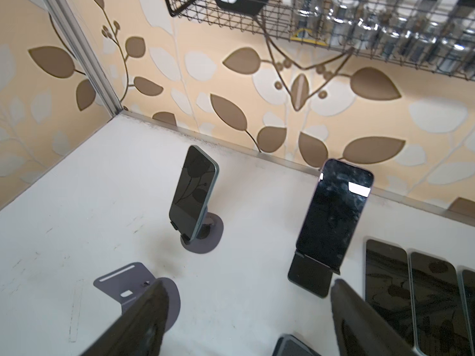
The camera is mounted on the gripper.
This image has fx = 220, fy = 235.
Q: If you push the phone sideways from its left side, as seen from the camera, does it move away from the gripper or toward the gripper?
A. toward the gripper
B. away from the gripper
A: B
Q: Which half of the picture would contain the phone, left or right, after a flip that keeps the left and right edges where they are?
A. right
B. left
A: A
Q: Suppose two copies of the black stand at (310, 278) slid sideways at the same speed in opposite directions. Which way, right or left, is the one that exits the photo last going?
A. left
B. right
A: A
